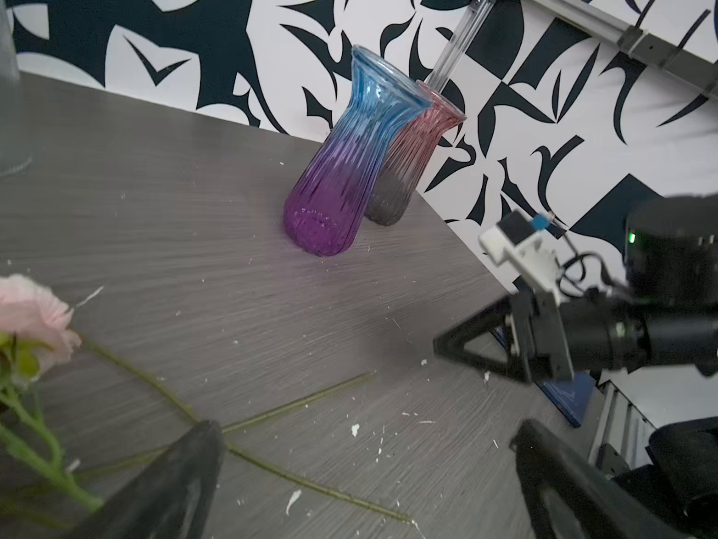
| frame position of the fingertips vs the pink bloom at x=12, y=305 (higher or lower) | lower |
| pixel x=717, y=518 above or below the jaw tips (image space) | below |
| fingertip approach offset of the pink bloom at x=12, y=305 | 80 mm |
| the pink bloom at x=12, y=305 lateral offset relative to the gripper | left by 188 mm |
